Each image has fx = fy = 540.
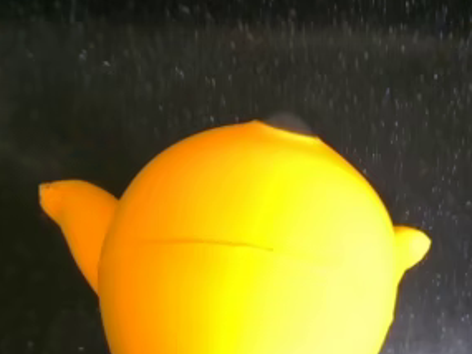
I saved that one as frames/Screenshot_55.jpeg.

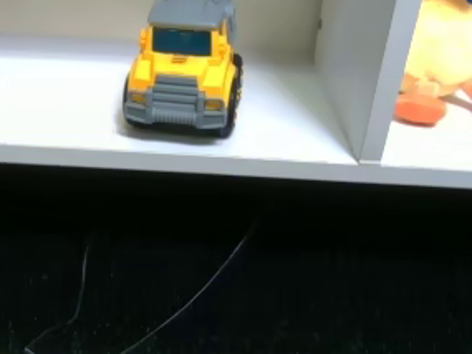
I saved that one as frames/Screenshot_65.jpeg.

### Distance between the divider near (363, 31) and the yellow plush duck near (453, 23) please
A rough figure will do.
About 74 mm

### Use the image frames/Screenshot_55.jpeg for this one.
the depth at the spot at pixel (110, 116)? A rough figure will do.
About 214 mm

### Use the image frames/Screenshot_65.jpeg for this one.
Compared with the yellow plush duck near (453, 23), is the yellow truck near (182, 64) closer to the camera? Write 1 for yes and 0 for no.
1

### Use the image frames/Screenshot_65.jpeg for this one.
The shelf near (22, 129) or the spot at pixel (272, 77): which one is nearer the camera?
The shelf near (22, 129)

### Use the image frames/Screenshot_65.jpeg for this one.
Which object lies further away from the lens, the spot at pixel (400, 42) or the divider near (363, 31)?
The divider near (363, 31)

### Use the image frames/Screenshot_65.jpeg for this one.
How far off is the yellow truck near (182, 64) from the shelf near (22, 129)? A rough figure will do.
About 101 mm

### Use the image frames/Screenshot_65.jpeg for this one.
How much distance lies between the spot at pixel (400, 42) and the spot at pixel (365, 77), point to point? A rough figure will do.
About 35 mm

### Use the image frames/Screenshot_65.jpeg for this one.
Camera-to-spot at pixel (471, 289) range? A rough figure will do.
About 356 mm

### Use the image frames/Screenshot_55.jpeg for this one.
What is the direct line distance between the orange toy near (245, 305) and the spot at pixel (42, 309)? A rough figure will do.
About 149 mm

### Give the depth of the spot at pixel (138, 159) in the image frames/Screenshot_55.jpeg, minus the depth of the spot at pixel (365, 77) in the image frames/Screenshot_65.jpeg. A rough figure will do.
-96 mm

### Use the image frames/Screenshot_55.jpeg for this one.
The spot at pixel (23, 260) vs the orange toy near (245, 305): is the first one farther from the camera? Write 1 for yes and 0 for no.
1

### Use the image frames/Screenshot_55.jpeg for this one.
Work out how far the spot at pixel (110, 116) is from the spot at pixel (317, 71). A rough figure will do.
About 86 mm

